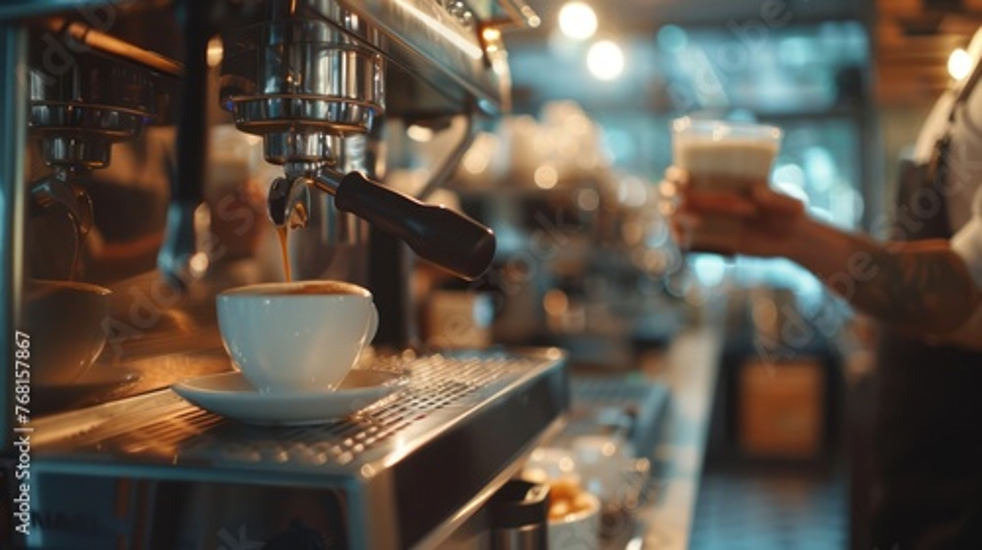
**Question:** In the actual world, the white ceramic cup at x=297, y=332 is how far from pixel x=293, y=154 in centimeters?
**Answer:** Looks like 11.7 centimetres.

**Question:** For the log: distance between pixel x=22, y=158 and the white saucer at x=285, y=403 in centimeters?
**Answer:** My estimate is 20.9 centimetres.

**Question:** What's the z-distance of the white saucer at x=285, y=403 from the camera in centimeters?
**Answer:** Depth: 83.4 centimetres.

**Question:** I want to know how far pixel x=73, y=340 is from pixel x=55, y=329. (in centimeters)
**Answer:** Best guess: 2.0 centimetres.

